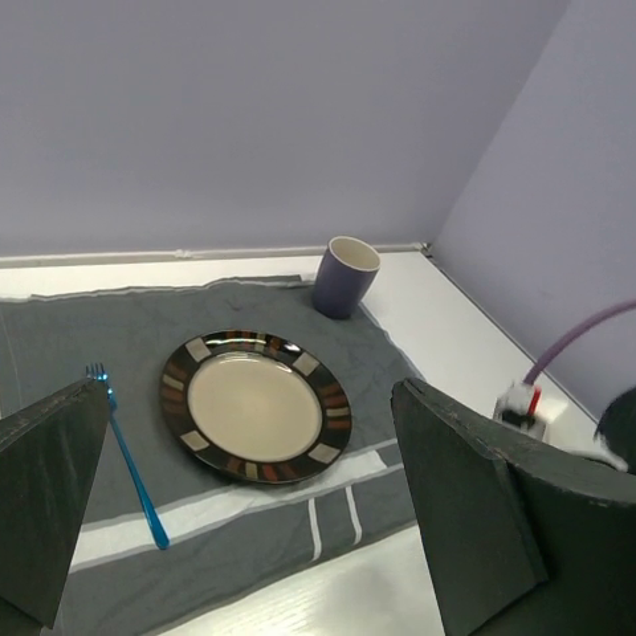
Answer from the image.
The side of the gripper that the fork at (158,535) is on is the left.
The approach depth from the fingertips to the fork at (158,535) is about 61 mm.
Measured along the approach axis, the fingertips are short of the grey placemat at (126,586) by 17 mm.
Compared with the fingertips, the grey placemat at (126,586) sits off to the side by 110 mm to the left.
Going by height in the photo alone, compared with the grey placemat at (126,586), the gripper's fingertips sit higher.
